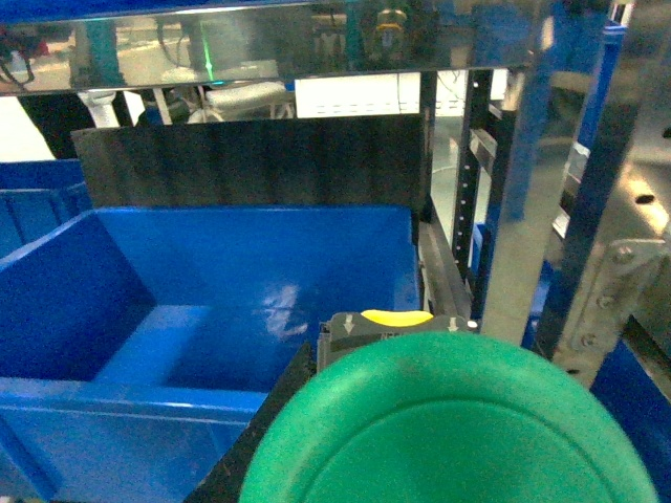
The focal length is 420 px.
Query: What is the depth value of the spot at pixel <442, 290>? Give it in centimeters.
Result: 62.8 centimeters
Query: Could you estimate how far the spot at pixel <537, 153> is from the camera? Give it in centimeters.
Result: 26.0 centimeters
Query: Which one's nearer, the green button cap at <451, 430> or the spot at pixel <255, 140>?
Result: the green button cap at <451, 430>
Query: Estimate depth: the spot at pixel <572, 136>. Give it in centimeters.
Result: 25.3 centimeters
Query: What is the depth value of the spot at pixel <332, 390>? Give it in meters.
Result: 0.068 meters
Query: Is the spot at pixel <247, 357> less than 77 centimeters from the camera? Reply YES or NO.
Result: YES
